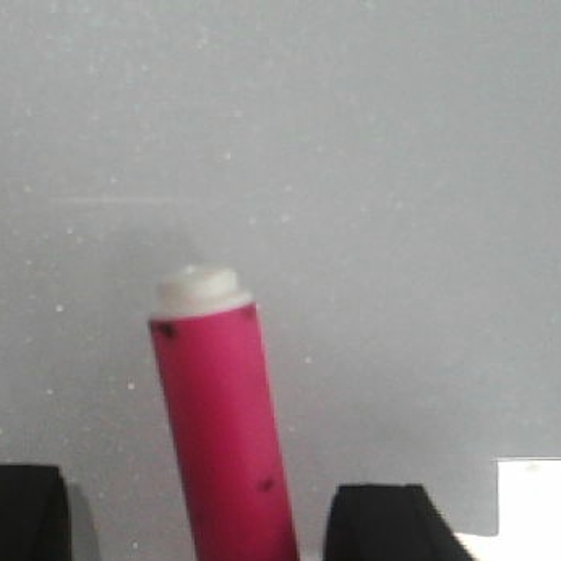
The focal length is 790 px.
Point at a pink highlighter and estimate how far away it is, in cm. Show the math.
Location: (206, 331)
Opposite edges: (193, 534), (291, 517)
Apparent size = sqrt((291 - 193)**2 + (534 - 517)**2) = 99 px
Actual size ~ 1.4 cm
Depth = focal length * actual size / apparent size = 790 * 1.4 / 99 = 11.2 cm
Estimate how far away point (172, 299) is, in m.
0.11
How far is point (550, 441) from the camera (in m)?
0.13
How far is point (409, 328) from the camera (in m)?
0.12
